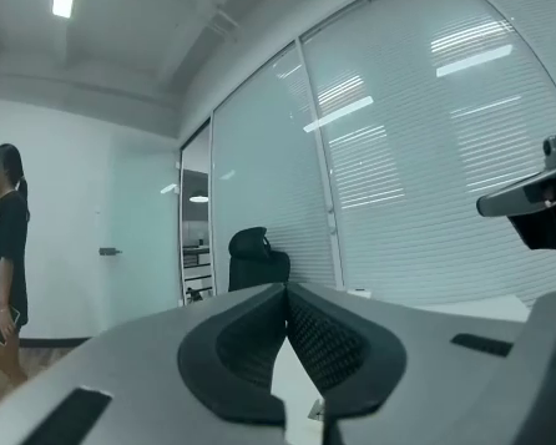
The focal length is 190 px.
What's the camera's distance to point (143,197)? roughly 2.02m
Which is the more distant of point (353,266) and point (152,188)? point (152,188)
Is point (217,62) out past 3.2m from the camera? no
Along the viewing direction, how far away is point (263,109)? roughly 1.21m
Where along the depth axis is point (288,121), counting from the camera? roughly 1.05m
camera to point (247,273) distance pls roughly 1.05m
